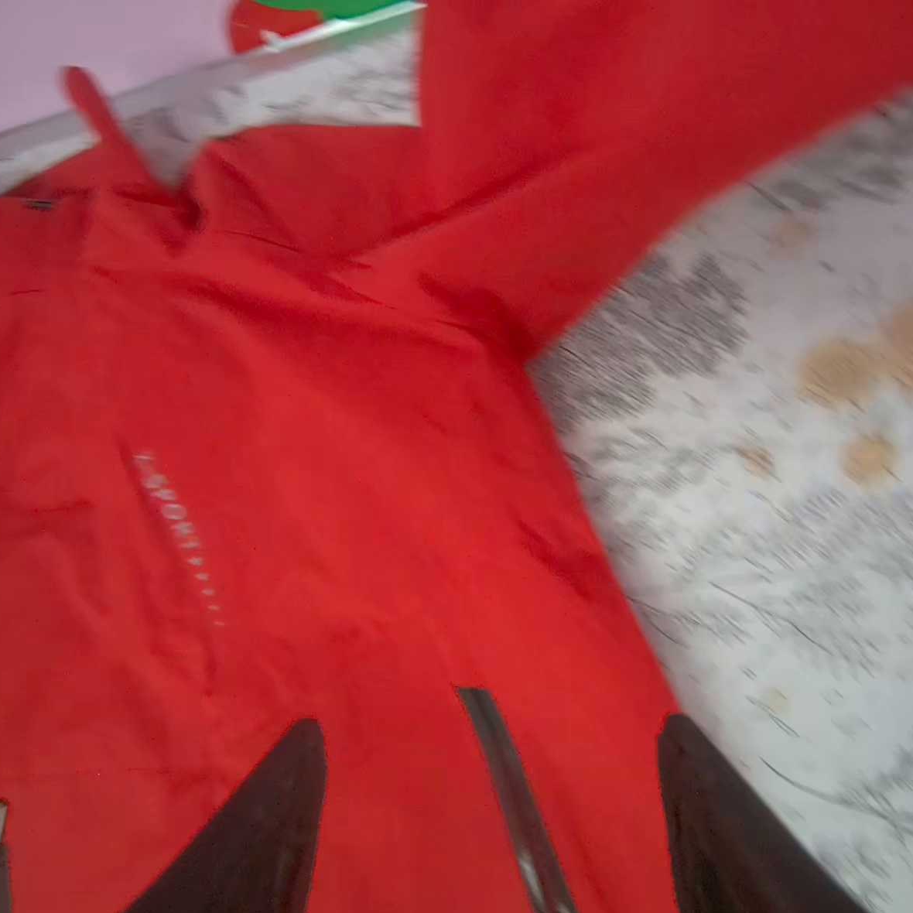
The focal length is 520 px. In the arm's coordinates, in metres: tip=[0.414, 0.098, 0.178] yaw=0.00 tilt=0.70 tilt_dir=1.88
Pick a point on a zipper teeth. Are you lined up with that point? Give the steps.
Zipper teeth: pixel (540, 872)
Spot straight below the gripper: (571, 647)
Gap right in the image ≈ -0.018 m
Gap up in the image ≈ -0.092 m
Image right, in the arm's axes = (cos(yaw), sin(yaw)) = (cos(0.00), sin(0.00)) = (1.000, 0.000)
Image up, in the arm's axes = (-sin(yaw), cos(yaw)) = (0.000, 1.000)
Move = gap right × image right + gap up × image up = -0.018 × (1.000, 0.000) + (-0.092) × (0.000, 1.000) = (-0.018, -0.092) m
New position = tip + move = (0.414, 0.098) + (-0.018, -0.092) = (0.396, 0.006) m
Distance to move = √((-0.018)² + (-0.092)²) = 0.094 m
Lined up (within 0.02 m)? 0.094 ≥ 0.02, so no
